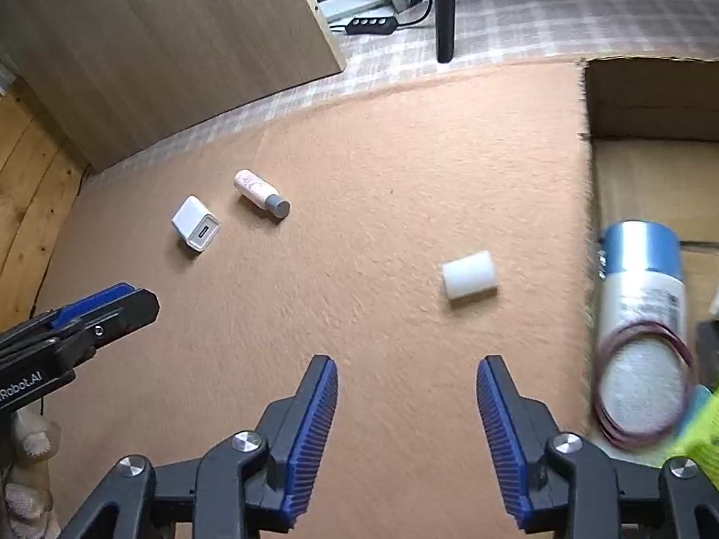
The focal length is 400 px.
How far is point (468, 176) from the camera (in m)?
0.264
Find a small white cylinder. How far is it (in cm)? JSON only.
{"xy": [469, 274], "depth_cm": 22.0}
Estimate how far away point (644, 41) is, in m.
0.264
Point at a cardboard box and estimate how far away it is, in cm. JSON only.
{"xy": [690, 176], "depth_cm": 19.7}
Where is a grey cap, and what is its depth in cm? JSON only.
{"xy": [281, 208], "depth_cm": 30.7}
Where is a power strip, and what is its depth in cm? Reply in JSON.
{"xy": [368, 24], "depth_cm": 40.1}
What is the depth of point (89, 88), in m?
0.424
